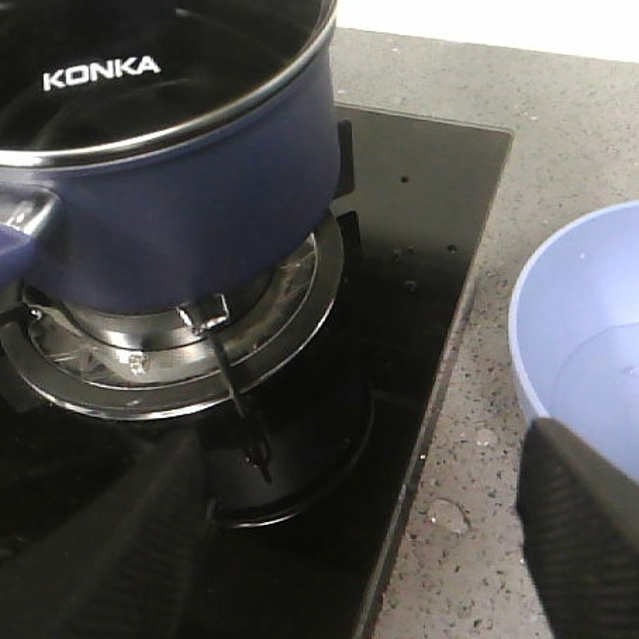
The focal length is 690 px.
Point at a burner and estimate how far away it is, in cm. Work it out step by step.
Pixel: (104, 365)
Opposite edges: (19, 370), (334, 297)
Span in the image = sqrt((334 - 19)**2 + (370 - 297)**2) = 323 px
True span ~ 15.1 cm
Distance from the camera = focal length * true span / span in the image = 690 * 15.1 / 323 = 32.3 cm
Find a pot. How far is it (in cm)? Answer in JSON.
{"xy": [130, 128], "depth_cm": 20.8}
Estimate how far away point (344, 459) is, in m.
0.29
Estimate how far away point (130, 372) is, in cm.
31.8
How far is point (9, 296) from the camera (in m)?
0.34
